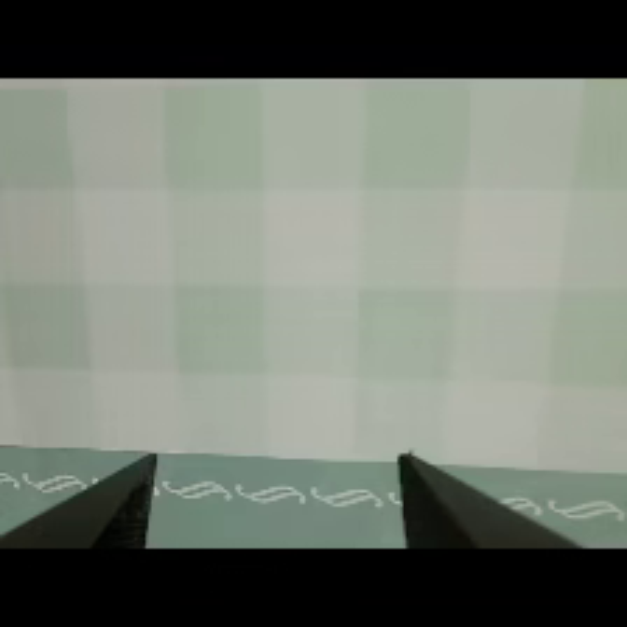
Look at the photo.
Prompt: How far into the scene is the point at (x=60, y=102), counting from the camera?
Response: 26.5 centimetres

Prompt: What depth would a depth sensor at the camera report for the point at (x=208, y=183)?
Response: 26.8 centimetres

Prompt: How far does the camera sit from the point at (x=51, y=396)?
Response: 30.7 centimetres

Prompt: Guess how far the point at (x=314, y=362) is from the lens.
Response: 28.6 centimetres

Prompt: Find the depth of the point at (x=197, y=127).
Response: 26.1 centimetres

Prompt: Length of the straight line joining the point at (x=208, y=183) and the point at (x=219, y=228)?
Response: 1.9 centimetres

